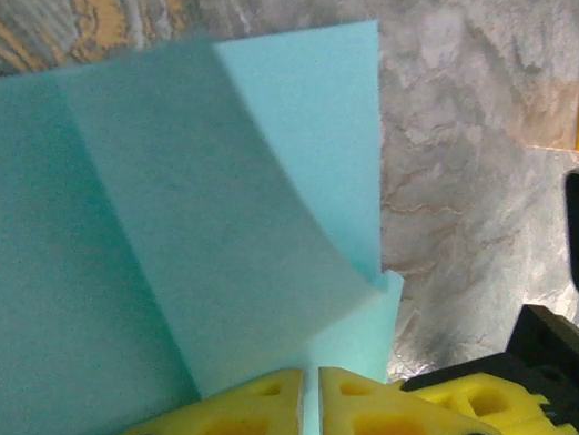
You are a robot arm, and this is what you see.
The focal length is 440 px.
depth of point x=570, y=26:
0.199 m.
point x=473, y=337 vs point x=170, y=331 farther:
Point x=473, y=337.
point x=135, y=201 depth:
0.060 m.
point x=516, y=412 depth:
0.112 m.
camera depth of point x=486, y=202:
0.170 m.
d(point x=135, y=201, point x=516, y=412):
0.110 m.
